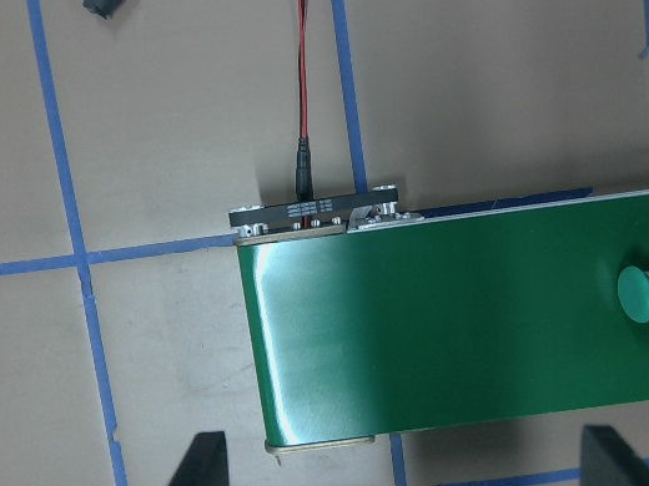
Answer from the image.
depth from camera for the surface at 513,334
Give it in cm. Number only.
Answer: 40.5
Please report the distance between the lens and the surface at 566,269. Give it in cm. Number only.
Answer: 39.8
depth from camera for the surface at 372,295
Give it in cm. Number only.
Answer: 40.8
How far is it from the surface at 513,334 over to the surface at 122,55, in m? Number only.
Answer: 0.371
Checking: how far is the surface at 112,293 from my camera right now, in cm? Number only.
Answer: 49.4
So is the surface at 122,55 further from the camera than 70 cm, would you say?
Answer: no
